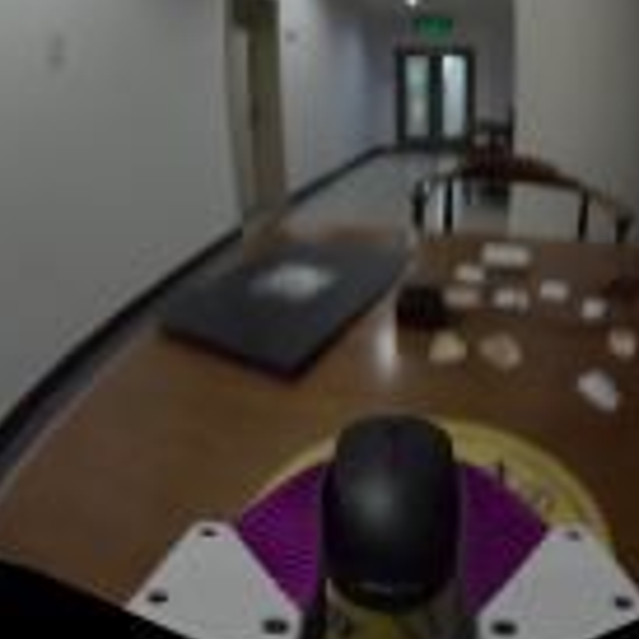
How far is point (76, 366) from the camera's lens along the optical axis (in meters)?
1.735

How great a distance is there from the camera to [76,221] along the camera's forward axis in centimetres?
162.4

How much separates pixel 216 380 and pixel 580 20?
1.614 meters

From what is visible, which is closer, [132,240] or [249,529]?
[249,529]

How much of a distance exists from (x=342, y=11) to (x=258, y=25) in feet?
6.574

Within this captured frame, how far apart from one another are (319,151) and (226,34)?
7.759ft

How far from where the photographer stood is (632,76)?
0.908 m

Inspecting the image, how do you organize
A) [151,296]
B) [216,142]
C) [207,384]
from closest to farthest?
[207,384] < [151,296] < [216,142]

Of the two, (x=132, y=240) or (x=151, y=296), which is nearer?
(x=132, y=240)

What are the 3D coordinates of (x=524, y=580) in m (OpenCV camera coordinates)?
(0.044, 0.061, 0.070)

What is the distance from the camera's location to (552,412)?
10.95 inches

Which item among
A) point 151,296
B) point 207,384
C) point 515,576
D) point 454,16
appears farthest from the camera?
point 454,16

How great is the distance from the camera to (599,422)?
25.7cm

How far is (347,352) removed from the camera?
1.282 ft

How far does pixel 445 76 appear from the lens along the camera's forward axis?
5.638 m

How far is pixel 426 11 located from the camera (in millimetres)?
4895

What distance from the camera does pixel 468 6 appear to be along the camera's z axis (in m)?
4.435

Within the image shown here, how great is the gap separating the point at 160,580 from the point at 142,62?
2.362 m

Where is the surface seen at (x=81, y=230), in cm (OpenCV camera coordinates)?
(-115.7, -40.6, 166.4)

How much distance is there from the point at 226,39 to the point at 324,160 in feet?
8.315

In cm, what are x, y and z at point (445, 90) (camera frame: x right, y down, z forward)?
(193.1, -380.4, 576.1)

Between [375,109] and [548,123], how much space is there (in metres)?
5.790

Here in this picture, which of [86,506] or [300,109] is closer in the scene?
[86,506]
